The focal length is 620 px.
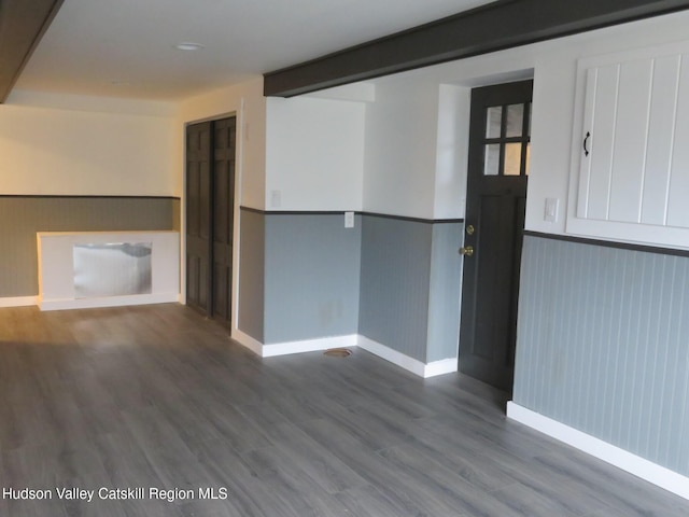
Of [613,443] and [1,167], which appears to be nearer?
[613,443]

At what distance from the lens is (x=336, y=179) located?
4.88 m

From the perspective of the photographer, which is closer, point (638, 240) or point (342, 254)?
point (638, 240)

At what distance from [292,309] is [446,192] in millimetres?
1521

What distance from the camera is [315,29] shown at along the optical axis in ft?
10.2

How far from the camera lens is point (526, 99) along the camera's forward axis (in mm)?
3775

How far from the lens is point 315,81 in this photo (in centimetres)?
385

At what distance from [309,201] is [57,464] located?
103 inches

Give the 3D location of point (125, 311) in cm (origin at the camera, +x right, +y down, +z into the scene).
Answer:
(-217, 53, 612)

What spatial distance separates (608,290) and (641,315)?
0.20 m

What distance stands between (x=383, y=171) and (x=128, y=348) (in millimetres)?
2423

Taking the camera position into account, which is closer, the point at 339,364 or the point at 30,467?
the point at 30,467

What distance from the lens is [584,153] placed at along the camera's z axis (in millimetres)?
3104

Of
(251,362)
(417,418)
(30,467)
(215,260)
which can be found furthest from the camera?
(215,260)

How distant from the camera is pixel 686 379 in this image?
2.73m

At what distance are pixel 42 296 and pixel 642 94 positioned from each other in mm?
5455

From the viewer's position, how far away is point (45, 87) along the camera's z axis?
5605 mm

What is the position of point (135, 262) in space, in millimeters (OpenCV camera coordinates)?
(-2170, 39, 6406)

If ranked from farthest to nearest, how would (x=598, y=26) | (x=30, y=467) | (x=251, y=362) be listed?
(x=251, y=362) → (x=30, y=467) → (x=598, y=26)

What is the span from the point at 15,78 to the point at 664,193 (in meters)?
4.08

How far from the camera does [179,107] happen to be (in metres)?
6.47

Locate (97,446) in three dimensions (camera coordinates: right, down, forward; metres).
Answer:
(-1.24, 0.95, 3.11)

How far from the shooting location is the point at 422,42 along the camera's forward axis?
9.64 feet
